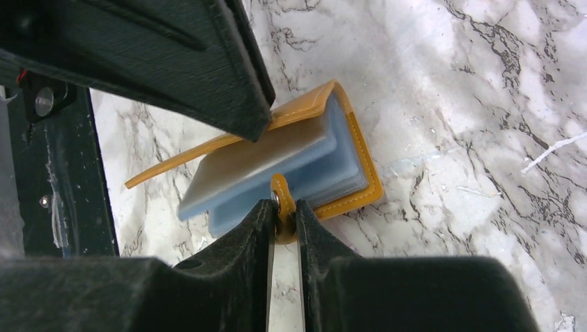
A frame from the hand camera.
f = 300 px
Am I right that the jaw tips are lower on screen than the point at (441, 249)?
No.
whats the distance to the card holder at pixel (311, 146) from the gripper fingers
The straight-line distance between the gripper tips and the card holder is 3.7 cm.
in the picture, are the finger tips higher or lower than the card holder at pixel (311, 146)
In the picture, the finger tips appear lower than the card holder at pixel (311, 146).
